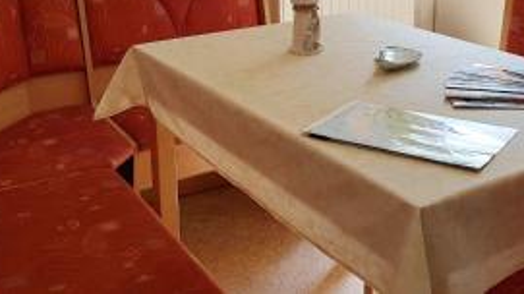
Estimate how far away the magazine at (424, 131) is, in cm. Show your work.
Endpoints: (322, 119), (501, 150)
Actual size ≈ 32.4 cm
Apparent size = √((501 - 322)² + (150 - 119)²) = 182 px
Focal length ≈ 750 px
Distance from the camera = focal length · actual size / apparent size = 750 · 32.4 / 182 = 133.5 cm
